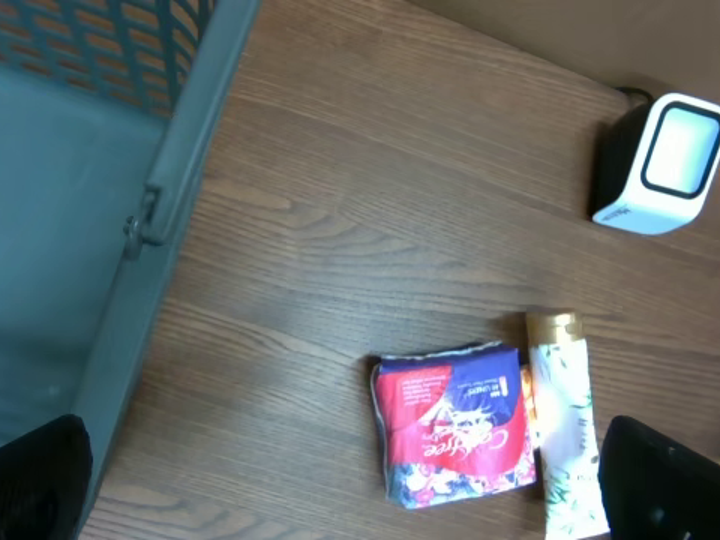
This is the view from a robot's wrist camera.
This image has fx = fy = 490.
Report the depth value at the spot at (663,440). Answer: ~82 millimeters
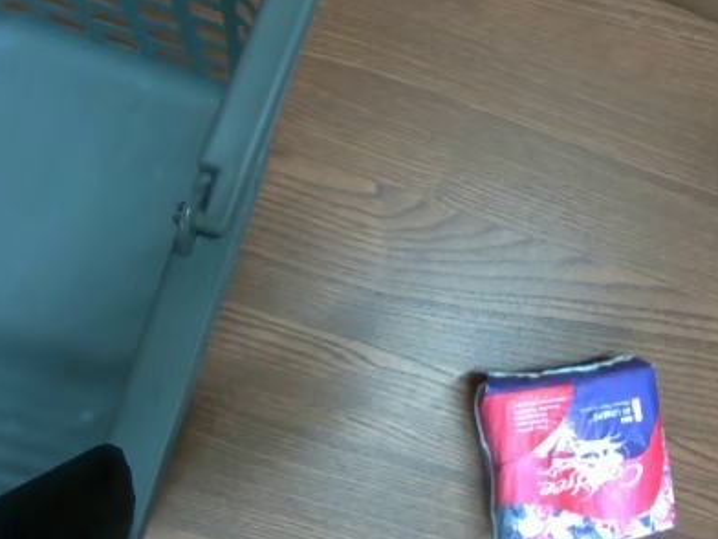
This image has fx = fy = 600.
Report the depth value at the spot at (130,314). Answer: ~438 millimeters
